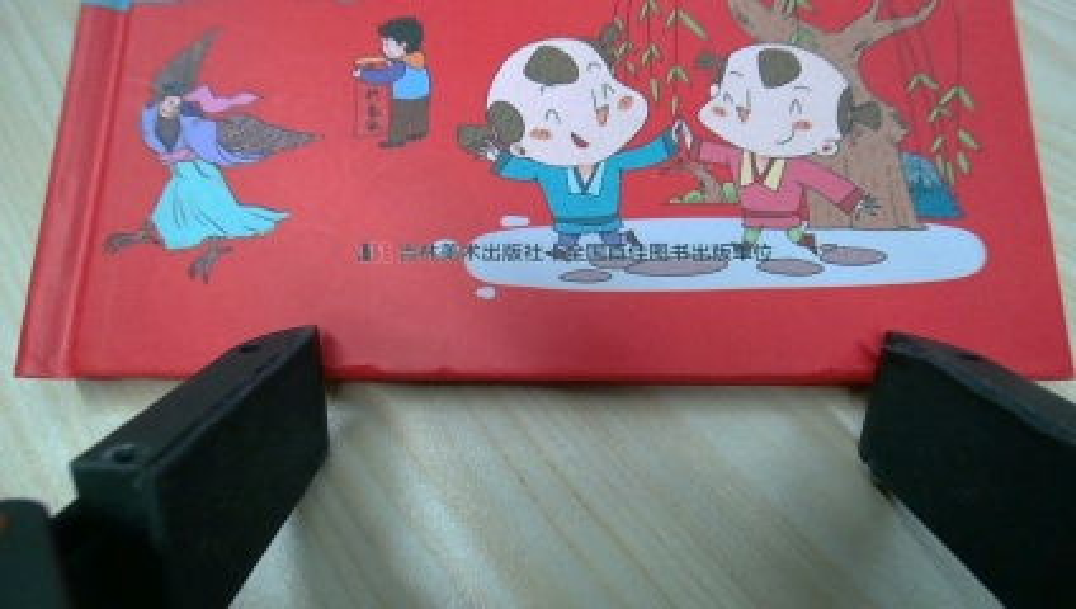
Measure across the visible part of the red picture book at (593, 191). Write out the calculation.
True size ≈ 17.7 cm
Opposite edges: (49, 191), (1041, 191)
Size in pixels = 1041 - 49 = 992 px
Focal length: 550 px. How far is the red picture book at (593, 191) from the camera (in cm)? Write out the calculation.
Distance from the camera = focal length · true size / size in pixels = 550 · 17.7 / 992 = 9.8 cm
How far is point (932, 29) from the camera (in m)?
0.10
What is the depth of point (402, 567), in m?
0.09
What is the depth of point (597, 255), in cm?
9.1
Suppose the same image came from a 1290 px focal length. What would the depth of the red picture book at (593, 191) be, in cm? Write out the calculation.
Distance from the camera = focal length · true size / size in pixels = 1290 · 17.7 / 992 = 23.0 cm
